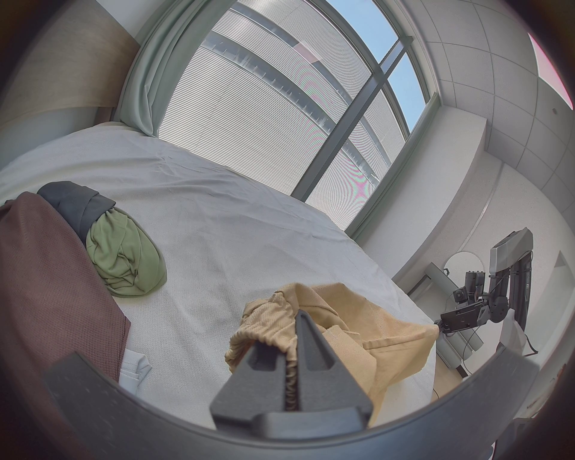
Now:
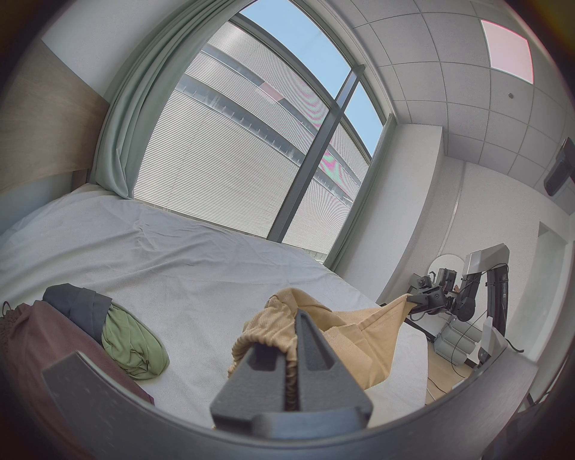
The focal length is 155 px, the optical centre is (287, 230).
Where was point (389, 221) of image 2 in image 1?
[418, 202]
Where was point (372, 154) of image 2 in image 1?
[411, 131]
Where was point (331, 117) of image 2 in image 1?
[373, 82]
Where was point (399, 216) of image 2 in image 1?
[429, 199]
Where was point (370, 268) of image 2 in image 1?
[389, 247]
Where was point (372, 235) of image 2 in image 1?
[398, 213]
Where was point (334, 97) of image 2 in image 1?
[378, 62]
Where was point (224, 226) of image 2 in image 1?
[249, 176]
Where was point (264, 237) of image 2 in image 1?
[288, 194]
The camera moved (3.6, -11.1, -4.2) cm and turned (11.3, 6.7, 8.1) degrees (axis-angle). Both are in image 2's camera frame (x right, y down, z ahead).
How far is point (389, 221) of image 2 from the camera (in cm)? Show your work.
In image 1: (418, 202)
Lens distortion: too large to triangulate
Depth by eye ≈ 184.5 cm
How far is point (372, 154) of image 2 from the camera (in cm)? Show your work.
In image 1: (411, 131)
Lens distortion: too large to triangulate
Depth by eye ≈ 208.5 cm
